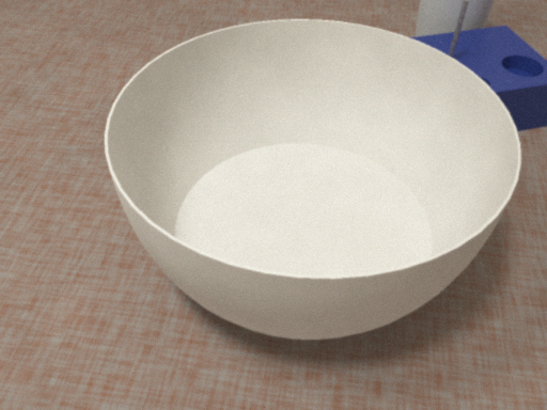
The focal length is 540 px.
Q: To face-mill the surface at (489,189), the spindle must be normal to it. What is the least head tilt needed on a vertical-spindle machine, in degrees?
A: 80
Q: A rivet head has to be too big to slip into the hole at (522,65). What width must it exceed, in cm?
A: 3.6
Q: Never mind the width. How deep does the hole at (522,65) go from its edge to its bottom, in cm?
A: 1.4
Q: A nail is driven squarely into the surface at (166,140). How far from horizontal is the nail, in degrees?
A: 18
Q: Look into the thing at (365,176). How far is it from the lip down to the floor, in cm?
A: 10.0
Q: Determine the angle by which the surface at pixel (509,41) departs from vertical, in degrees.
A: 90
